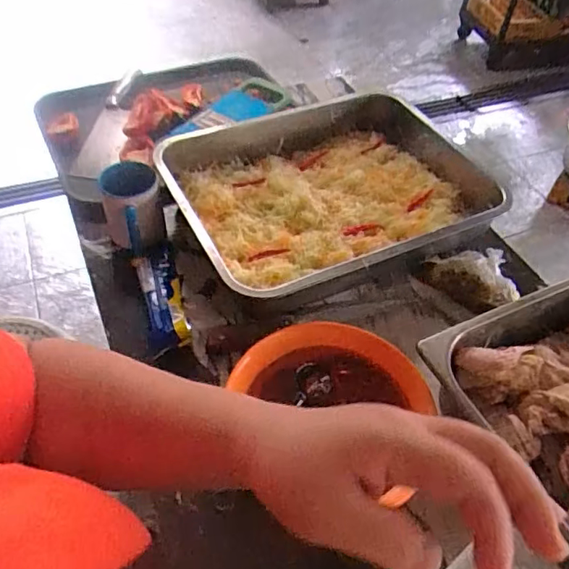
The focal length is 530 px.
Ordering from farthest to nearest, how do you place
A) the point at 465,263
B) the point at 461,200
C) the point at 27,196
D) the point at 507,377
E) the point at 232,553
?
the point at 27,196
the point at 461,200
the point at 465,263
the point at 507,377
the point at 232,553

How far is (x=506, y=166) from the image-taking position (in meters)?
2.39

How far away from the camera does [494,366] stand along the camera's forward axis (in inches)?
21.84

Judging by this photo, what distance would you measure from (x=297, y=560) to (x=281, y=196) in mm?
499

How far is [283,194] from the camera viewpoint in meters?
0.81

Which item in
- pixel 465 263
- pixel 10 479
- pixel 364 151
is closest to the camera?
pixel 10 479

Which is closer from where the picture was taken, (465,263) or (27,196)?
(465,263)

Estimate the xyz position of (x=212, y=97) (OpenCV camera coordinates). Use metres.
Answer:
(-0.145, -0.376, 1.070)

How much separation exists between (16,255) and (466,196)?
1.76 meters

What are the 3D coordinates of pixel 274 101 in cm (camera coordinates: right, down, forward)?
(-2.1, -36.0, 104.6)

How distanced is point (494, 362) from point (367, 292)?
223mm

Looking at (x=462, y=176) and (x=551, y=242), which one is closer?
(x=462, y=176)

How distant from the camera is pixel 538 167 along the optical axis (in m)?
2.50

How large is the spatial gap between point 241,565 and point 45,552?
1.100ft

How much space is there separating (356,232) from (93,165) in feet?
1.61

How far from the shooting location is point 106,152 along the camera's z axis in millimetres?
929

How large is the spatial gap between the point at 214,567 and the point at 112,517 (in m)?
0.28

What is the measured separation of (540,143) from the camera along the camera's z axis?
258.8cm

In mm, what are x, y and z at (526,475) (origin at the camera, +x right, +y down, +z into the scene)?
(106, 84, 233)

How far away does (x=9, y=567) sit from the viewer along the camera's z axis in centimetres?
19.3

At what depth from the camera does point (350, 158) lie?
89.5cm

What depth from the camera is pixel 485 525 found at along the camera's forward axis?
212 mm

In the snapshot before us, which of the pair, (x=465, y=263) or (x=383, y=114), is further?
(x=383, y=114)
